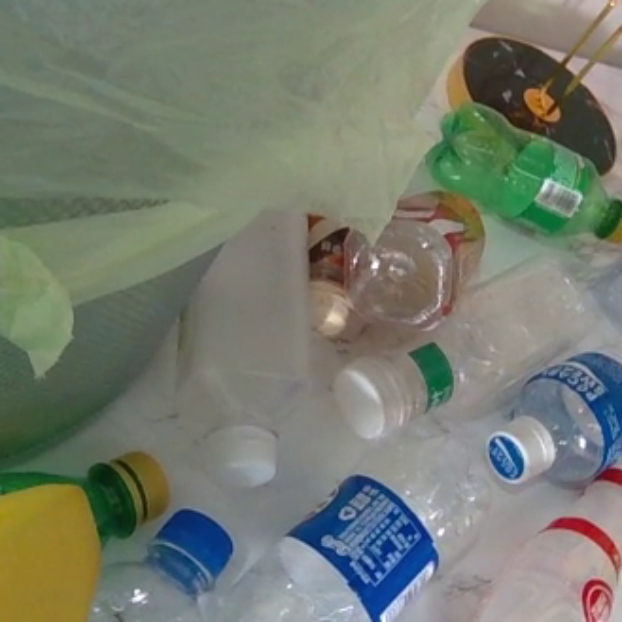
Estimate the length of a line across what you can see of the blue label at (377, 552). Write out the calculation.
Actual size: about 5.1 cm
Endpoints: (331, 501), (414, 593)
Size in pixels = sqrt((414 - 331)^2 + (593 - 501)^2) = 124 px
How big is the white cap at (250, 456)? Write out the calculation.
Actual size: about 2.7 cm
Endpoints: (210, 456), (275, 456)
Size in pixels = 275 - 210 = 65 px
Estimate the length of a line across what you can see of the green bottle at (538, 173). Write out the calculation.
Actual size: about 6.0 cm
Endpoints: (514, 221), (555, 143)
Size in pixels = sqrt((555 - 514)^2 + (221 - 143)^2) = 88 px
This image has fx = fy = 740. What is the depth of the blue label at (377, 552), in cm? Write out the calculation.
Distance = focal length * actual size / size in pixels = 740 * 5.1 / 124 = 30.4 cm
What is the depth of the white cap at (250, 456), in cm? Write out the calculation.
Distance = focal length * actual size / size in pixels = 740 * 2.7 / 65 = 30.7 cm
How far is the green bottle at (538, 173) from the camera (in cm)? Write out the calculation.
Distance = focal length * actual size / size in pixels = 740 * 6.0 / 88 = 50.5 cm
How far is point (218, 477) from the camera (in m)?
0.32
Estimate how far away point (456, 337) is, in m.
0.39
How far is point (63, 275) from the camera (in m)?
0.15
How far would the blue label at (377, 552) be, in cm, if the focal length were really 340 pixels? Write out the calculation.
Distance = focal length * actual size / size in pixels = 340 * 5.1 / 124 = 14.0 cm
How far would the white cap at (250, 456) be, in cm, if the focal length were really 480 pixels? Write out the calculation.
Distance = focal length * actual size / size in pixels = 480 * 2.7 / 65 = 19.9 cm
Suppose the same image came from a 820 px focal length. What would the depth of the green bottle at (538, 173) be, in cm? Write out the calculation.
Distance = focal length * actual size / size in pixels = 820 * 6.0 / 88 = 55.9 cm
